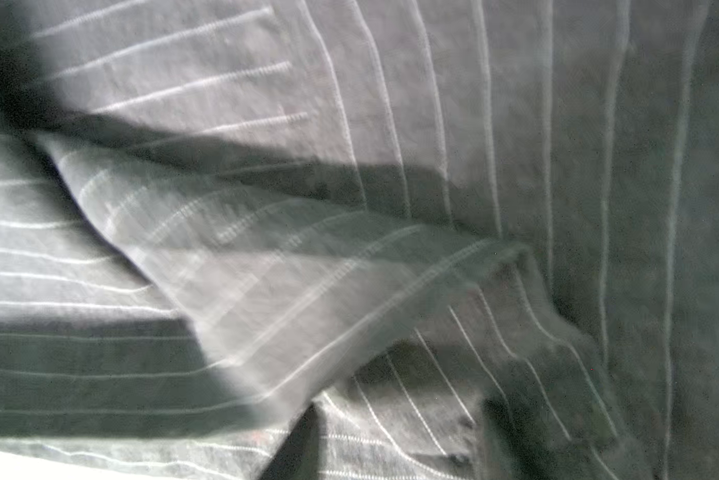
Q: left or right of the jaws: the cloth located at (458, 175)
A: Right.
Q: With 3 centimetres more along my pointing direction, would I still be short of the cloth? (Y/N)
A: N.
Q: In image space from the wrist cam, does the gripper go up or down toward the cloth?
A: Up.
